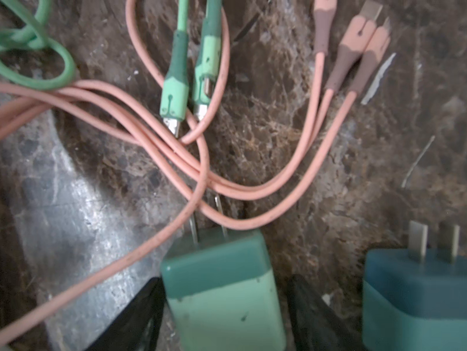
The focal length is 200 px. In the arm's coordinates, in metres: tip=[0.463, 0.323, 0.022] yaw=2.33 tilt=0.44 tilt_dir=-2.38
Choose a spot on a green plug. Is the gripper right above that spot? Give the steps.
Green plug: pixel (218, 273)
Going straight down, the gripper lands at: (223, 286)
Gap right in the image ≈ -0.001 m
Gap up in the image ≈ 0.018 m
Image right, in the arm's axes = (cos(yaw), sin(yaw)) = (cos(2.33), sin(2.33)) = (-0.688, 0.725)
Image up, in the arm's axes = (-sin(yaw), cos(yaw)) = (-0.725, -0.688)
Move = gap right × image right + gap up × image up = -0.001 × (-0.688, 0.725) + 0.018 × (-0.725, -0.688) = (-0.012, -0.013) m
Goal = tip + move = (0.463, 0.323) + (-0.012, -0.013) = (0.451, 0.310) m
Distance to move = √((-0.012)² + (-0.013)²) = 0.018 m
Lined up (within 0.02 m)? 0.018 < 0.02, so yes
